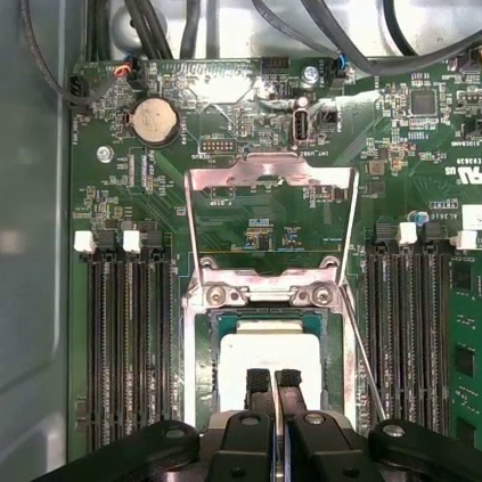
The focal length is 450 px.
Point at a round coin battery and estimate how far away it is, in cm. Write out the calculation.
Position in the image: (155, 120)
Endpoints: (137, 103), (173, 139)
Size in pixels = √((173 - 137)² + (139 - 103)²) = 51 px
True size ≈ 2.3 cm
Distance = focal length · true size / size in pixels = 450 · 2.3 / 51 = 20.3 cm
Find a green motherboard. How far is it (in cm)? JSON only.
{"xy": [433, 164], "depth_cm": 20.5}
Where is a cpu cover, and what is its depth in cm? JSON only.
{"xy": [268, 173], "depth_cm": 19.4}
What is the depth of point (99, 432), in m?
0.198
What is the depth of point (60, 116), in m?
0.202
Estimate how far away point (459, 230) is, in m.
0.183
